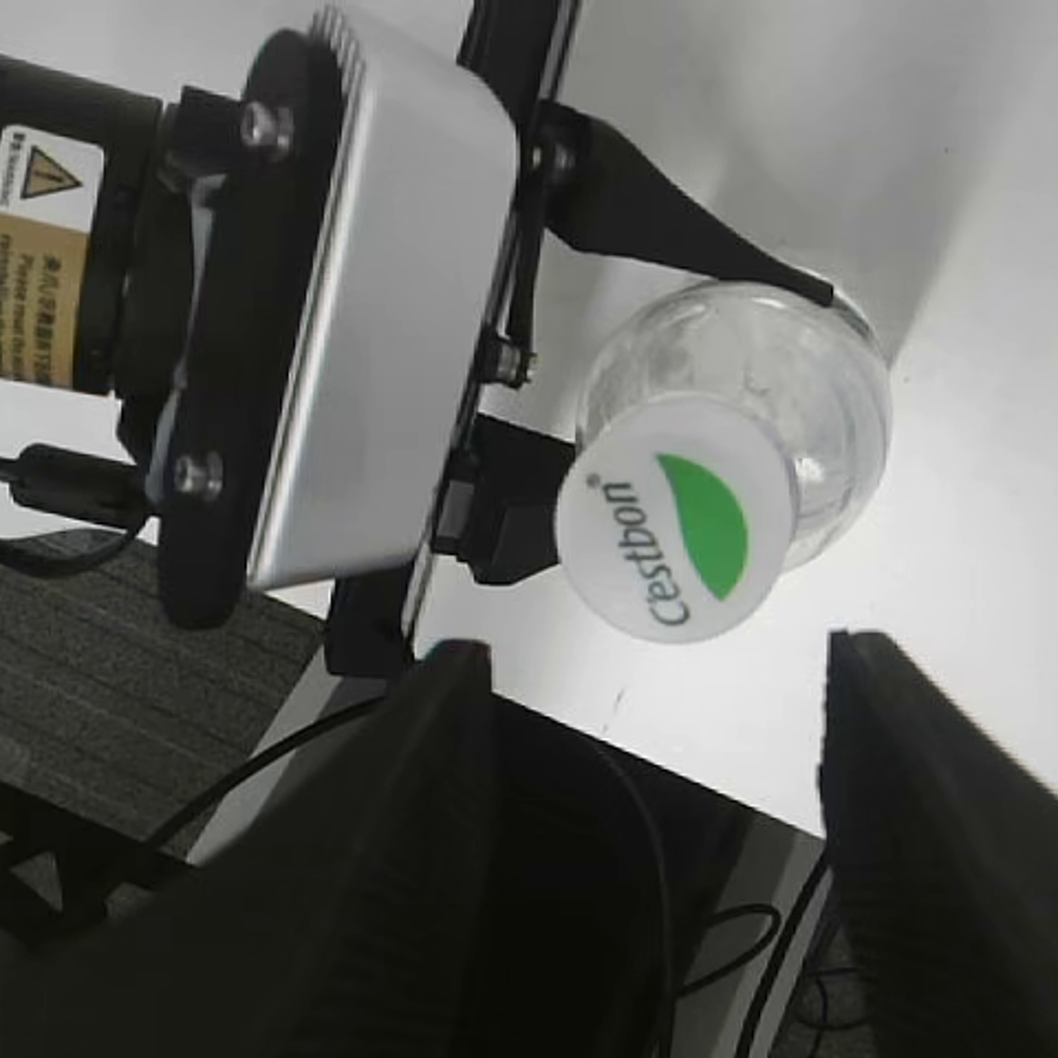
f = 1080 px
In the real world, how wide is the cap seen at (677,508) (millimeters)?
~34 millimeters
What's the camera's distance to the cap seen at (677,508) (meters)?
~0.141 meters
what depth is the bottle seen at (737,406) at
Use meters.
~0.143 meters
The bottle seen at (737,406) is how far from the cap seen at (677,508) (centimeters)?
~1.6 centimeters
